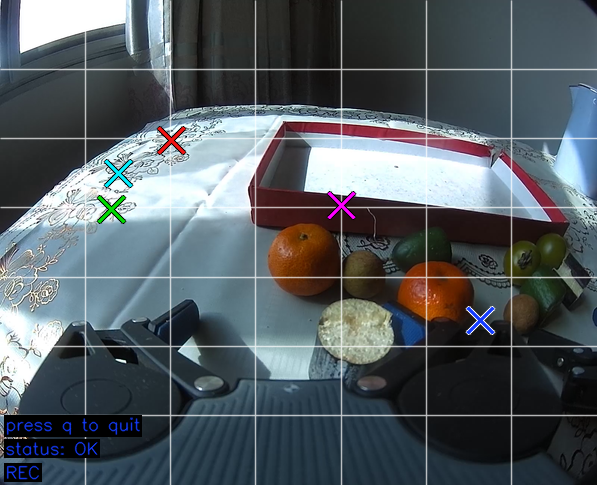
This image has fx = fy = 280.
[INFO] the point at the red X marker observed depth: 41.6 centimetres
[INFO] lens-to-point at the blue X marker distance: 14.4 centimetres
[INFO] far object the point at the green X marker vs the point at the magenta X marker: the point at the green X marker
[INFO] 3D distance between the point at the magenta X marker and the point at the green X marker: 23.0 centimetres
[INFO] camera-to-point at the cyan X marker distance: 31.8 centimetres
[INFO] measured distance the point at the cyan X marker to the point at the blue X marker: 42.1 centimetres
